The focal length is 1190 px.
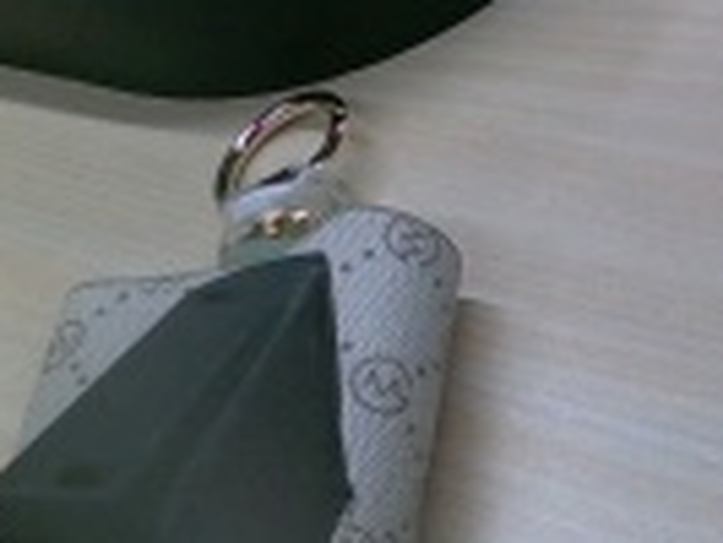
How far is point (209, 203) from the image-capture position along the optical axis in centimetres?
23.0

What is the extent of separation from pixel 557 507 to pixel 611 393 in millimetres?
19

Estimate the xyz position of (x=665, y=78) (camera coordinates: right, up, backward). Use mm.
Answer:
(53, 34, -202)

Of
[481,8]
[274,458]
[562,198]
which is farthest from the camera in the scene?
[481,8]

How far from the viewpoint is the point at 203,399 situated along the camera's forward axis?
80mm

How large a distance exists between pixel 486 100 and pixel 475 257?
35 millimetres

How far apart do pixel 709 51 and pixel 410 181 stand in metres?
0.058

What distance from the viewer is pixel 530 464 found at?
17.2 cm

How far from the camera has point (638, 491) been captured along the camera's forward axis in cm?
16.3

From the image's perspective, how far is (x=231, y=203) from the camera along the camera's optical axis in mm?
212

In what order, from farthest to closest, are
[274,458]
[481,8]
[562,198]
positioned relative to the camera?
[481,8] > [562,198] > [274,458]

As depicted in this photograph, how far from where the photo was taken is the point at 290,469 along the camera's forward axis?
0.091m

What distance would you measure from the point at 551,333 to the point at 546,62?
0.193 ft

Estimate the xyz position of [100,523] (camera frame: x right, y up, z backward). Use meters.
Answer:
(-0.014, -0.014, -0.070)

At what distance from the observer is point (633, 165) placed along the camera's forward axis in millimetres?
195

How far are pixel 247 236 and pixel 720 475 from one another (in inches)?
3.51

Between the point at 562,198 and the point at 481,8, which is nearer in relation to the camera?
the point at 562,198

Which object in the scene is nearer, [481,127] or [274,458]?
[274,458]

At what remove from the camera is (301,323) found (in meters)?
0.094

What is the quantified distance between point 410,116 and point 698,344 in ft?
0.250

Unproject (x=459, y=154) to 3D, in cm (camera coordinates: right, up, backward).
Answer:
(1.8, 2.1, -21.2)

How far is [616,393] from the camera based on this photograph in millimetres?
172
